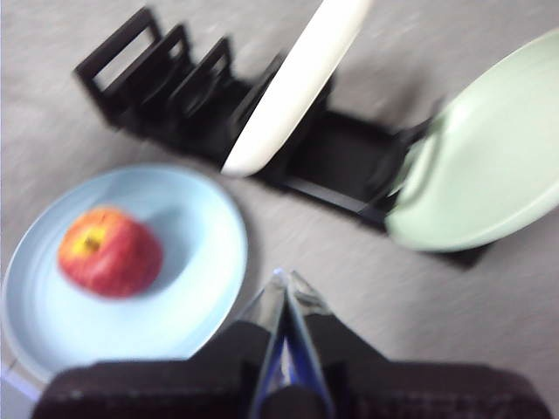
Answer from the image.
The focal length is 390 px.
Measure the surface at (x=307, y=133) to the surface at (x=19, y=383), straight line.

Approximately 0.331 meters

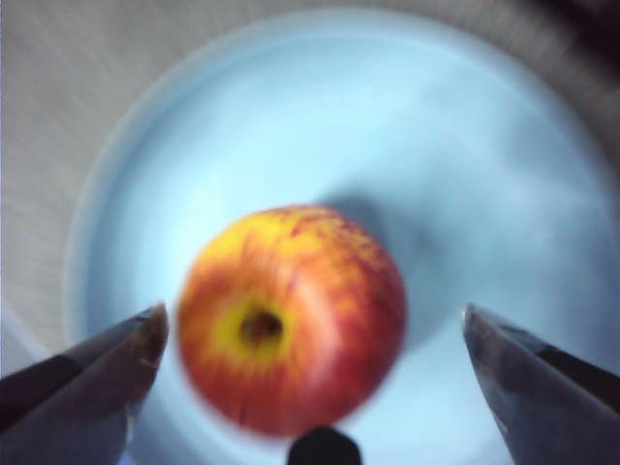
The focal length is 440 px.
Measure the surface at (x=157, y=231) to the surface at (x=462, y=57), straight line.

Approximately 0.134 meters

